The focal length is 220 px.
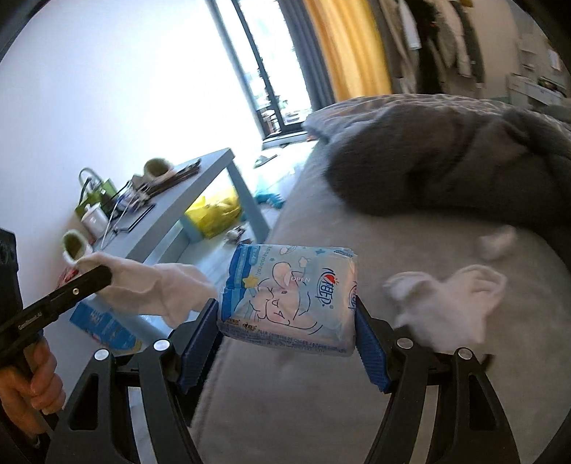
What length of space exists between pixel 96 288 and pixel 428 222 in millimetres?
369

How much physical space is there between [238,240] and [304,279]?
1.04 m

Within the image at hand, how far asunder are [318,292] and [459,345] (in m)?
0.12

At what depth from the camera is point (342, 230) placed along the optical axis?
0.28 metres

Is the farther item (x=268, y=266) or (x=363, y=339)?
(x=268, y=266)

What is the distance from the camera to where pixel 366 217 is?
291 millimetres

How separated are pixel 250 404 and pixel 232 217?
1.14 m

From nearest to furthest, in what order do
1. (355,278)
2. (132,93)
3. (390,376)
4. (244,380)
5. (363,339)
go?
(390,376) → (363,339) → (355,278) → (244,380) → (132,93)

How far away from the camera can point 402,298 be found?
16.3cm

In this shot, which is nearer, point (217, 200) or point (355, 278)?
point (355, 278)

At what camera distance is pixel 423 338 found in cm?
13.4

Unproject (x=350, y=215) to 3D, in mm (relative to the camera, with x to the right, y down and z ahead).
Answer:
(91, -23, 303)

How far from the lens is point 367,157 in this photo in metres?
0.23

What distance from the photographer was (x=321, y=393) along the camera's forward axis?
0.14 meters

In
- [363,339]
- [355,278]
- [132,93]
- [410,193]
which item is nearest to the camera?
[363,339]

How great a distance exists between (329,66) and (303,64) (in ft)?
0.67

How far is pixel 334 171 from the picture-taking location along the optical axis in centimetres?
26.5

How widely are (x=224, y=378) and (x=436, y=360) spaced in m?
0.18

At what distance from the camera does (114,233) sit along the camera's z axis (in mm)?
551

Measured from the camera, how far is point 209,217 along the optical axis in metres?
1.18

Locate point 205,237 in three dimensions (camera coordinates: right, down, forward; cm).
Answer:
(-46.5, 2.9, 124.2)

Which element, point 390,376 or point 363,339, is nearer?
point 390,376

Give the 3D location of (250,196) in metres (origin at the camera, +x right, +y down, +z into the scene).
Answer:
(-0.148, -0.152, 0.942)
